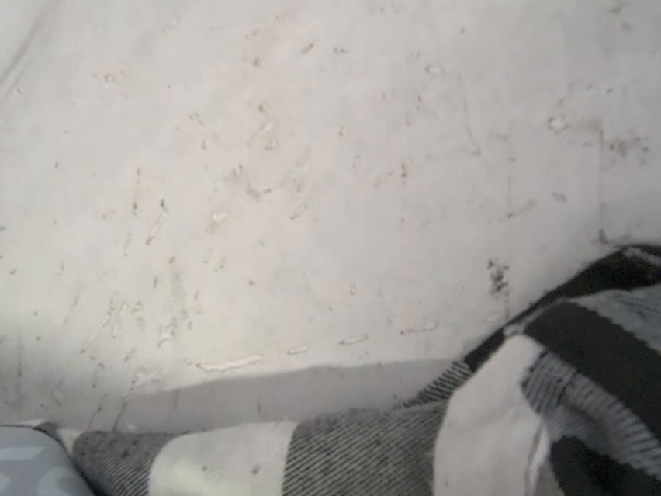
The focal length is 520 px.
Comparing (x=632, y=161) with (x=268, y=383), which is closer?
(x=632, y=161)

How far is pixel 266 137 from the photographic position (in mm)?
138

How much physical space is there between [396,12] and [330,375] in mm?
82

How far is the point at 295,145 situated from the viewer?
13.4 cm

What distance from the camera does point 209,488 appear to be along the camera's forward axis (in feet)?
0.401

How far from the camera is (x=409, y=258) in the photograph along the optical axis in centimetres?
12.0

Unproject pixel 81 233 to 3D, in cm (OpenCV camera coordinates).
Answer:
(-7.0, -0.3, 16.0)

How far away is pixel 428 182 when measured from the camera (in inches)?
4.71

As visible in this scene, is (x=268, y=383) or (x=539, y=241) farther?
(x=268, y=383)

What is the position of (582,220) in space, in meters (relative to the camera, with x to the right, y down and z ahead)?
(0.053, -0.005, 0.105)

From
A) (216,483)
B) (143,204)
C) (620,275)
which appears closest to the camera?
(620,275)

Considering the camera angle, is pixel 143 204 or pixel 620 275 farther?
pixel 143 204

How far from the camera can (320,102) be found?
13.2 cm

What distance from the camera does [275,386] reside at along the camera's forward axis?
0.132 metres

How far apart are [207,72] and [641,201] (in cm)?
11.0

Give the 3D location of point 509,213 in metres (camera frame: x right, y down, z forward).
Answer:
(0.040, -0.007, 0.112)

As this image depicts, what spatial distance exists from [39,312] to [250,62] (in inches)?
3.68

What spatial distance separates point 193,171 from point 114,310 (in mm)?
44

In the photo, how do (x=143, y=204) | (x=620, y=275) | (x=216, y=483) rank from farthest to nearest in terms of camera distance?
(x=143, y=204) > (x=216, y=483) > (x=620, y=275)

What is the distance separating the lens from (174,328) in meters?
0.145

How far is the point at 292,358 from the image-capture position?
0.428ft

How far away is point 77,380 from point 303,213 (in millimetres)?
83

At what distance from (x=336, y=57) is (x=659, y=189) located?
0.078m
